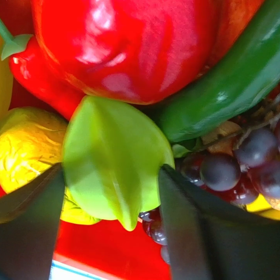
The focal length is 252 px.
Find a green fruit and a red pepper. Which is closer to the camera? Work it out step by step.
Green fruit: pixel (116, 158), depth ≈ 12.1 cm
Red pepper: pixel (122, 47), depth ≈ 8.9 cm
Depths: 8.9 < 12.1
Closer to the camera: red pepper
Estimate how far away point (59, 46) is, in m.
0.093
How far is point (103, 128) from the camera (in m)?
0.118
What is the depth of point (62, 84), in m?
0.133
